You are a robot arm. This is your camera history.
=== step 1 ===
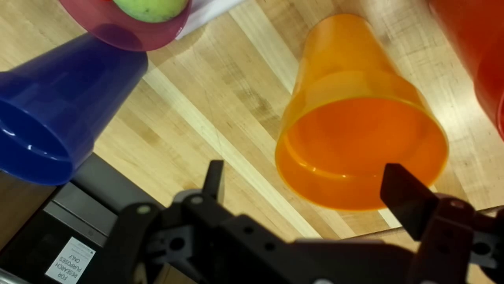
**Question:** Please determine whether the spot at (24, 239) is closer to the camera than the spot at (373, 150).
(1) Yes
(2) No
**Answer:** 2

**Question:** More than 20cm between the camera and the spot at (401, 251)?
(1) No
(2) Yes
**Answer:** 1

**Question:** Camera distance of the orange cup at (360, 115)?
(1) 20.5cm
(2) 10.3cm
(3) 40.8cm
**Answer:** 1

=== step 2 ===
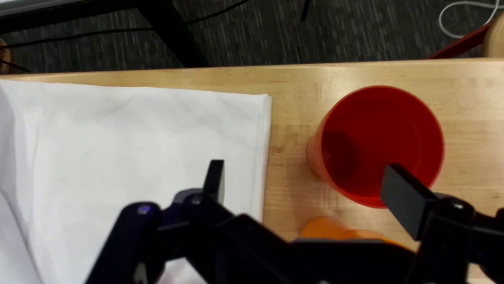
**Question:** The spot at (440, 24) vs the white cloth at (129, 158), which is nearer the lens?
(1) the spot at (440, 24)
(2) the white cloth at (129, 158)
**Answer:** 2

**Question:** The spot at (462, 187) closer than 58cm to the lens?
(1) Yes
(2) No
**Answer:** 1

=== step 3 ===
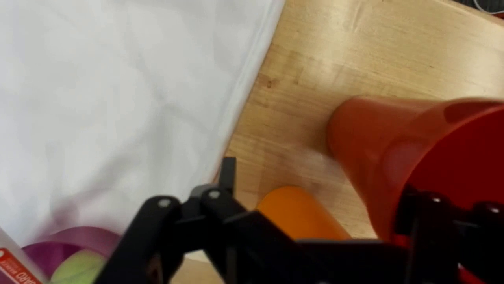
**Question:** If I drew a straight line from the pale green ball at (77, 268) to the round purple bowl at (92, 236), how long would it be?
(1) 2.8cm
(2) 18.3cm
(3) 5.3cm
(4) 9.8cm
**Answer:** 1

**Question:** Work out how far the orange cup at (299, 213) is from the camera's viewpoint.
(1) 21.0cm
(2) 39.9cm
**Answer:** 1

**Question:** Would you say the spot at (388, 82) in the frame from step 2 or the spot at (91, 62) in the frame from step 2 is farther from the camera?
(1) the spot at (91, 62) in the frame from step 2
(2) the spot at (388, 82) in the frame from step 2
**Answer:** 1

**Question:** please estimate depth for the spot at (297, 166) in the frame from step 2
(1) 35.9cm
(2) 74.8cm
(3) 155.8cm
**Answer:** 1

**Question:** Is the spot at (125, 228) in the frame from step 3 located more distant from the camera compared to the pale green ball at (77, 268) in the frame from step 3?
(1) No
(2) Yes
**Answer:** 2

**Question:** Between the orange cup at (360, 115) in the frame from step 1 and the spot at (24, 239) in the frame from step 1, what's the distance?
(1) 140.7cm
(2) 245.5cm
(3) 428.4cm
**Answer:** 2

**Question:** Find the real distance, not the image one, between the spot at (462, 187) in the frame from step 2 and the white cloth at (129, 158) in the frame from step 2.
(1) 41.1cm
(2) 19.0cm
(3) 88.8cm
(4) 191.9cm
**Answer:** 1

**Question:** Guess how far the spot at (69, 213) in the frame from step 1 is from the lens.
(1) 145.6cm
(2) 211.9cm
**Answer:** 2

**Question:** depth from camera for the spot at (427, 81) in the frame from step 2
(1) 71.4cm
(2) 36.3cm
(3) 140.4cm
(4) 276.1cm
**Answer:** 2

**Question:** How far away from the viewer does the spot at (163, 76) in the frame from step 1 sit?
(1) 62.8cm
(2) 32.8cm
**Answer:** 2

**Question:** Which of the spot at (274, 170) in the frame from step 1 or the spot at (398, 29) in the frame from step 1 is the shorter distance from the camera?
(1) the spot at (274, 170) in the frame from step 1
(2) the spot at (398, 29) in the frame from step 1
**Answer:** 2

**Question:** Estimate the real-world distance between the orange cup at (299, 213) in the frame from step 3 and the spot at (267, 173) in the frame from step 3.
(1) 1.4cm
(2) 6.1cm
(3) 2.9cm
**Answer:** 2

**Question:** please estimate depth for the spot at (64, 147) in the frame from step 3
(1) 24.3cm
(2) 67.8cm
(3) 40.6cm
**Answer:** 1

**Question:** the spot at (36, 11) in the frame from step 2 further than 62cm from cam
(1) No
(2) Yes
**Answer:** 1

